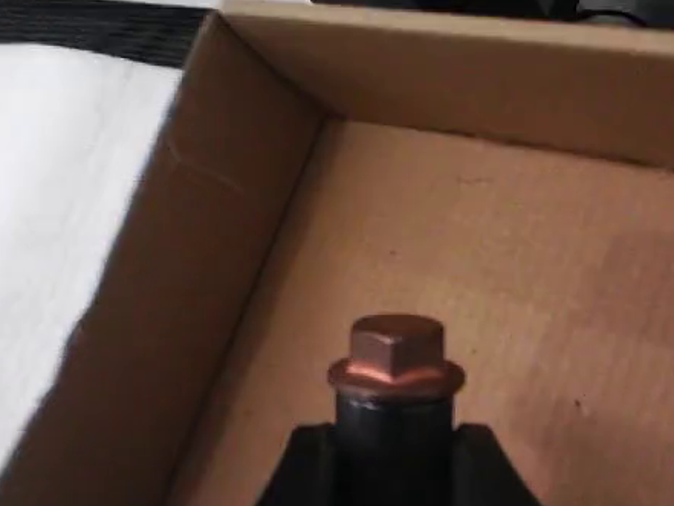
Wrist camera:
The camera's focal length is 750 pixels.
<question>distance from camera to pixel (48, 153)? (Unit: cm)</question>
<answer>27.6</answer>
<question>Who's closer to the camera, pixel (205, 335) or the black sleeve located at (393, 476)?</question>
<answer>black sleeve located at (393, 476)</answer>
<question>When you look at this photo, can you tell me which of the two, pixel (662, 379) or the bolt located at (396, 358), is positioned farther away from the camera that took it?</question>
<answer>pixel (662, 379)</answer>
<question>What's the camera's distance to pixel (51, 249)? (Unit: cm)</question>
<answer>25.8</answer>
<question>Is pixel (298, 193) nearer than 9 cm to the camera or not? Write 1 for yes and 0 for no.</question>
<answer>0</answer>
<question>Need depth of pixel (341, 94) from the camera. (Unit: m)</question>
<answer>0.193</answer>
